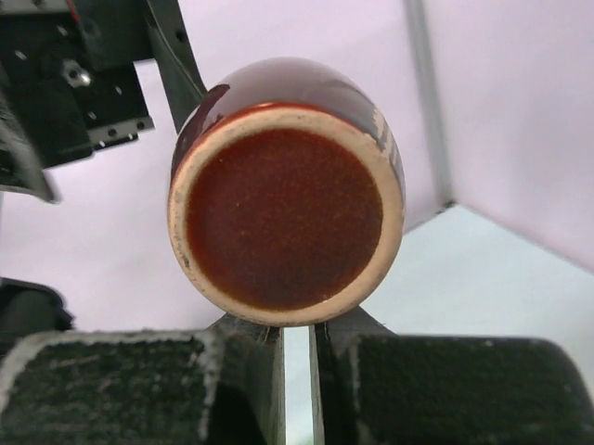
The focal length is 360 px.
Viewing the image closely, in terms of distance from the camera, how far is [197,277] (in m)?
0.08

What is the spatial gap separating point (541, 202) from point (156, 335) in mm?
797

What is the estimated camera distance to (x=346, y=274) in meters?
0.08

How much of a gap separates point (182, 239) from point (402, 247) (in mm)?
829

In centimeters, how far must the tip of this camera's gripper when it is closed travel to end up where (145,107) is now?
18.4

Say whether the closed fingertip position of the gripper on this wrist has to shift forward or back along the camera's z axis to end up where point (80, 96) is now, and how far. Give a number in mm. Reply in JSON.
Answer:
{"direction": "forward", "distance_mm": 84}

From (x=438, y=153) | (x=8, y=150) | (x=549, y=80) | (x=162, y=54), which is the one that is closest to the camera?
(x=8, y=150)

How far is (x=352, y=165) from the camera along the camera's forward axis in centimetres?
6.9

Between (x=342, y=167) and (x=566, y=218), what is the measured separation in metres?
0.74

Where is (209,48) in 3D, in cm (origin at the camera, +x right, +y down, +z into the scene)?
(-16.2, -31.1, 63.6)

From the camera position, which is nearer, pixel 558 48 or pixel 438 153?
pixel 558 48

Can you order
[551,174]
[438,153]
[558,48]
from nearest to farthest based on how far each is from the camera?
[558,48], [551,174], [438,153]

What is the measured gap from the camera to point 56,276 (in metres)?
0.71

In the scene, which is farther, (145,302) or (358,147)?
(145,302)

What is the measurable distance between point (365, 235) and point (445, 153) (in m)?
0.89

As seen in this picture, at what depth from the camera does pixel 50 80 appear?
217 mm

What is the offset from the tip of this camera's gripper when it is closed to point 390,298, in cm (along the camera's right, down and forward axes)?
(18.4, 13.6, 59.6)

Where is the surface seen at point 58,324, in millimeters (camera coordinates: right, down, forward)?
(-289, 118, 426)

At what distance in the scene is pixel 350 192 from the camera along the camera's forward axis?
0.07 m

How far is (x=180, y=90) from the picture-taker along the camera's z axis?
0.23 m

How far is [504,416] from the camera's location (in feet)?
0.10

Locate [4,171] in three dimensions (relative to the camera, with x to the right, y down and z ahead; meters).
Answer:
(-0.145, -0.026, 0.175)

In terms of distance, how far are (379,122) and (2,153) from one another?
183mm

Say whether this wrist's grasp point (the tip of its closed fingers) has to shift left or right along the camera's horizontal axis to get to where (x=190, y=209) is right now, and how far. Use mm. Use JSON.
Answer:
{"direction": "left", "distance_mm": 21}

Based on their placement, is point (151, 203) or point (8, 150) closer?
point (8, 150)

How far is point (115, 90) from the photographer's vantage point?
24.4 cm

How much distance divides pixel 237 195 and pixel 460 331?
2.169ft
